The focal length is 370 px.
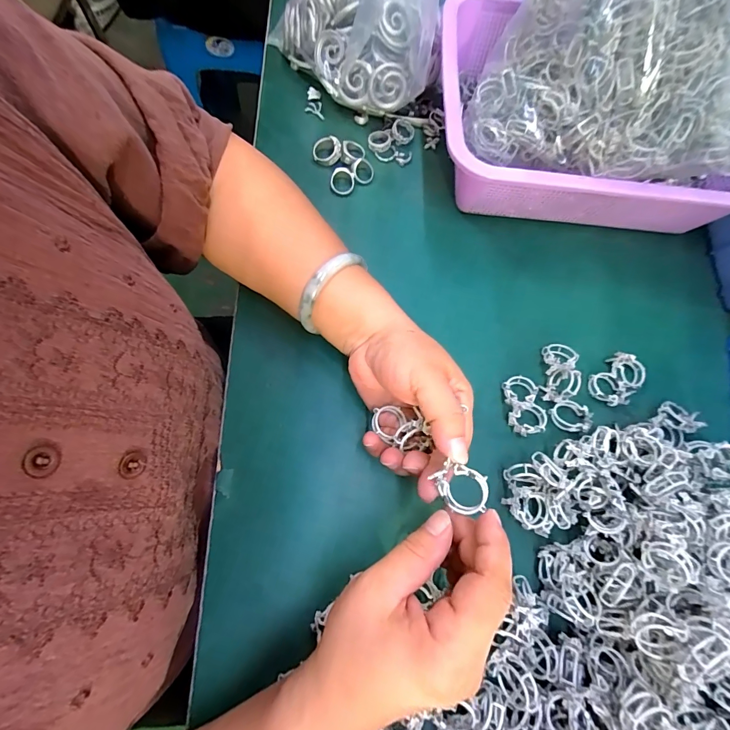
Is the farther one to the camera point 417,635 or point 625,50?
point 625,50

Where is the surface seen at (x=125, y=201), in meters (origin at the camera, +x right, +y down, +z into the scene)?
(-0.143, -0.098, 0.221)

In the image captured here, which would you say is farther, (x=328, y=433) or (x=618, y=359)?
(x=618, y=359)

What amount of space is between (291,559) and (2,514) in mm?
173

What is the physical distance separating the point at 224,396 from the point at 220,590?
0.448 feet

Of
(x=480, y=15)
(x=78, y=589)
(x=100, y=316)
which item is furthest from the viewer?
(x=480, y=15)

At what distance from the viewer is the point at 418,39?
13.58 inches

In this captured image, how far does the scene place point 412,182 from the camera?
1.218ft

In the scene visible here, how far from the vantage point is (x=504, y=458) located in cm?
30.4

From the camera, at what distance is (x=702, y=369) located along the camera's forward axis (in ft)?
1.14

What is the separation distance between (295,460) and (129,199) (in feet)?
0.67

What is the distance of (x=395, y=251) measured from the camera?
0.36 metres

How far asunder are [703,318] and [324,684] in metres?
0.44

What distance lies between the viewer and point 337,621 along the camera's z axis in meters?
0.18

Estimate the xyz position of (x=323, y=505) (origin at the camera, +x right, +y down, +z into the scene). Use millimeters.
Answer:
(-31, 106, 281)

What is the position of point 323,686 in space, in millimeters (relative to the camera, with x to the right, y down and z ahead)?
(-19, 150, 173)

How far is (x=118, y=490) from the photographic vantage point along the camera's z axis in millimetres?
178

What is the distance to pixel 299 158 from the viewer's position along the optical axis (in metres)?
0.37

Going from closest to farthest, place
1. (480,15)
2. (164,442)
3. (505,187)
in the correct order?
(164,442), (505,187), (480,15)

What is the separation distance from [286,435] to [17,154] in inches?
8.47

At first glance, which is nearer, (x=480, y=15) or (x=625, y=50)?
(x=625, y=50)

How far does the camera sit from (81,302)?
171mm

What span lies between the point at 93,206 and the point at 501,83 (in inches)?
12.64
